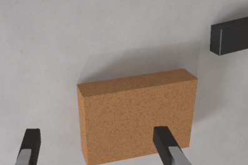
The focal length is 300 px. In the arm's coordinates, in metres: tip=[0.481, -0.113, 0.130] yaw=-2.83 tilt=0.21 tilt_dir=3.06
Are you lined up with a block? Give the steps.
Block: at (240, 34)
Where the gripper would land: (61, 58)
Gap right in the image ≈ 0.185 m
Gap up in the image ≈ 0.018 m
Image right, in the arm's axes = (cos(yaw), sin(yaw)) = (cos(-2.83), sin(-2.83)) = (-0.952, -0.307)
Image up, in the arm's axes = (-sin(yaw), cos(yaw)) = (0.307, -0.952)
Move = gap right × image right + gap up × image up = 0.185 × (-0.952, -0.307) + 0.018 × (0.307, -0.952) = (-0.171, -0.074) m
Goal = tip + move = (0.481, -0.113) + (-0.171, -0.074) = (0.310, -0.187) m
Distance to move = √((-0.171)² + (-0.074)²) = 0.186 m
Lined up (within 0.02 m)? 0.186 ≥ 0.02, so no
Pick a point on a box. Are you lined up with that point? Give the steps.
Box: at (134, 114)
Where the gripper would land: (61, 58)
Gap right in the image ≈ 0.071 m
Gap up in the image ≈ -0.057 m
Image right, in the arm's axes = (cos(yaw), sin(yaw)) = (cos(-2.83), sin(-2.83)) = (-0.952, -0.307)
Image up, in the arm's axes = (-sin(yaw), cos(yaw)) = (0.307, -0.952)
Move = gap right × image right + gap up × image up = 0.071 × (-0.952, -0.307) + (-0.057) × (0.307, -0.952) = (-0.085, 0.032) m
Goal = tip + move = (0.481, -0.113) + (-0.085, 0.032) = (0.396, -0.081) m
Distance to move = √((-0.085)² + 0.032²) = 0.091 m
Lined up (within 0.02 m)? 0.091 ≥ 0.02, so no
